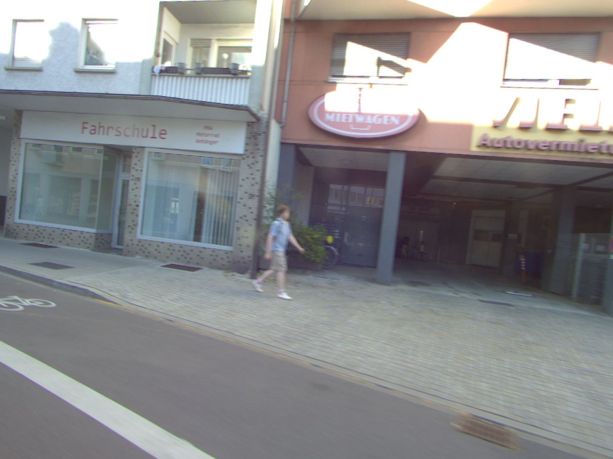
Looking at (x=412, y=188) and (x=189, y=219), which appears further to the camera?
(x=412, y=188)

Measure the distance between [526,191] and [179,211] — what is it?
1279cm

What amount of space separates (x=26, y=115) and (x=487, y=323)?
1329 centimetres

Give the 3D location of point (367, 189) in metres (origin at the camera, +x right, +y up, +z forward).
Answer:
(2.28, 1.44, 14.31)

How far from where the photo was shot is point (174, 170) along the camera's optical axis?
10821mm

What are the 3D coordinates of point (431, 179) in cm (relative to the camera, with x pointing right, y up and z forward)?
(474, 182, 1464)

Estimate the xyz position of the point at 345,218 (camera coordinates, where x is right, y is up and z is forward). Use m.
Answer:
(1.44, 0.39, 14.36)

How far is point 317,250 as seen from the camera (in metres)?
10.9

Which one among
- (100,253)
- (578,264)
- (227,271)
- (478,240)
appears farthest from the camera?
(478,240)

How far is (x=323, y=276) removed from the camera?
1037cm

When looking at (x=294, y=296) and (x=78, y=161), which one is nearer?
(x=294, y=296)

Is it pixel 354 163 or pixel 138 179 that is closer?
pixel 138 179

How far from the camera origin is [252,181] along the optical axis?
9608 mm

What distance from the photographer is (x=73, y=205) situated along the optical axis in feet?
42.9

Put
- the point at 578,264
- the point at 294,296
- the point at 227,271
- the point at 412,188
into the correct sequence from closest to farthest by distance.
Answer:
the point at 294,296 → the point at 227,271 → the point at 578,264 → the point at 412,188

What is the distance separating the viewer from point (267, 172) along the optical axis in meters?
9.97

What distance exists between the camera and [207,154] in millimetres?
9936

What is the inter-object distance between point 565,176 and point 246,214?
943cm

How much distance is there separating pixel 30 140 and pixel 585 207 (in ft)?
71.4

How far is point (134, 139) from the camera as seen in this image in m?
10.3

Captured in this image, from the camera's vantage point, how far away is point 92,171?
13889mm

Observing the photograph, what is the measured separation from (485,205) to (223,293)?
1931cm

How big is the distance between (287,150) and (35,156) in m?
7.86
